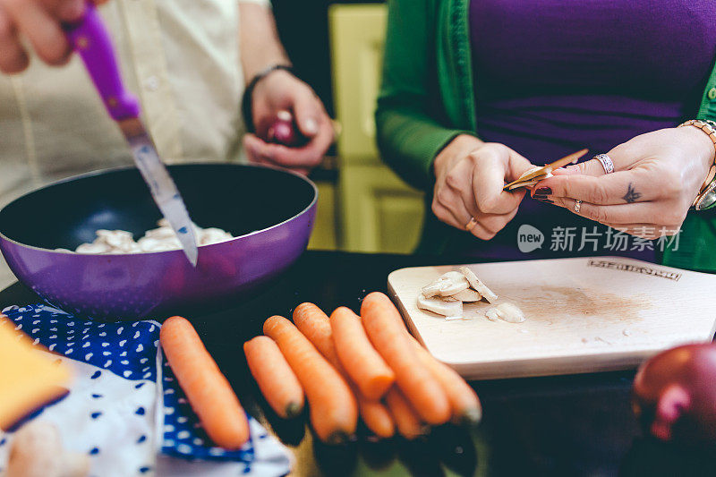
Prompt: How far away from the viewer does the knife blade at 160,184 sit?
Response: around 573 mm

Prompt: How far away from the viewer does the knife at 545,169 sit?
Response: around 620 mm

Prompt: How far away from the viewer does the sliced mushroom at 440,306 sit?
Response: around 649 mm

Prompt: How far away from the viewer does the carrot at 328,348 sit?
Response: around 601 mm

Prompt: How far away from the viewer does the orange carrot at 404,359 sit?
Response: around 545 mm

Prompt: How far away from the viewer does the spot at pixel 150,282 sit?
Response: around 602 mm

